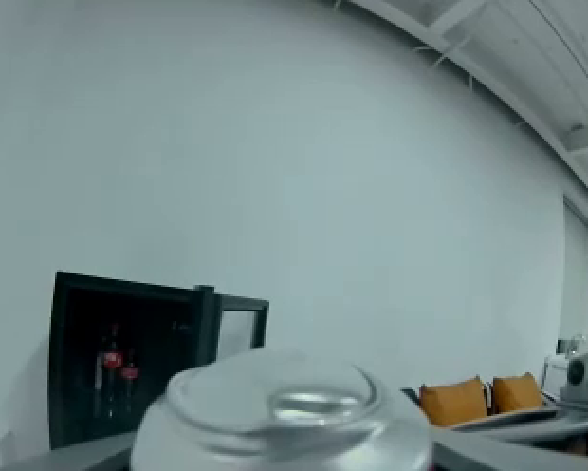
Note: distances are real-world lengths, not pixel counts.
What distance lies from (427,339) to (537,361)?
1482mm

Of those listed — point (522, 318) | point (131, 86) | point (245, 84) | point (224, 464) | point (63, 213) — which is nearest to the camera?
point (224, 464)

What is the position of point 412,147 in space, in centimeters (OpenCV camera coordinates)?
(65.7, -50.8, 156.2)

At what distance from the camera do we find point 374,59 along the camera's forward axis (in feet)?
5.220

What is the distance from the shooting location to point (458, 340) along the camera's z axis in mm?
1465

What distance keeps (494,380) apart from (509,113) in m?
2.123

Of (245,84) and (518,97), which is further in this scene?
(518,97)

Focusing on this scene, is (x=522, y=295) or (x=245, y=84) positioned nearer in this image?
(x=245, y=84)

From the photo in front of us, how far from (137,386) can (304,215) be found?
3.019ft

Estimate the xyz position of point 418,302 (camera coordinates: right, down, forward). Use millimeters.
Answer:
(648, 332, 1391)

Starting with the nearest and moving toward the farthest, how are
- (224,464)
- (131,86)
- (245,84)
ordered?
1. (224,464)
2. (131,86)
3. (245,84)

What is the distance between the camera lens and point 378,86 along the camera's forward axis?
1.556 metres

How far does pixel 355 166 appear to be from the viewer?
54.64 inches

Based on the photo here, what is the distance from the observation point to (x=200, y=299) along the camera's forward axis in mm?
649

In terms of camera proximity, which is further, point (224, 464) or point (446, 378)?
point (446, 378)

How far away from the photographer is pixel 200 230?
1.062 metres

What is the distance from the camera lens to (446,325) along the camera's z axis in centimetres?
144.7

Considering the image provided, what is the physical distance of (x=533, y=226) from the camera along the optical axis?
199.6cm

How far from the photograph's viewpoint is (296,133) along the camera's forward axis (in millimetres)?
1302

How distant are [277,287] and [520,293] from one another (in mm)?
1881

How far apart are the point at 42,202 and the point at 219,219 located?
665 mm

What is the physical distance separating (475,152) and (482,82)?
58.5cm

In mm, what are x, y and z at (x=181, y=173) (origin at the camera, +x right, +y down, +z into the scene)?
(-430, -248, 1074)
